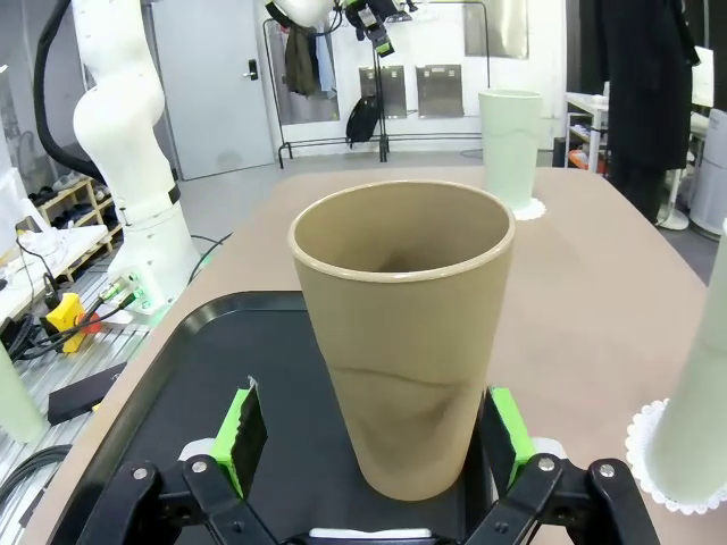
1. Determine whether the brown cup at column 400, row 329 is narrower than 120 millimetres. Answer yes or no.
Yes.
2. distance camera the mint cup at column 699, row 421
155 millimetres.
3. Seen from the camera, which is farther off, the tray or the brown cup at column 400, row 329?
The tray.
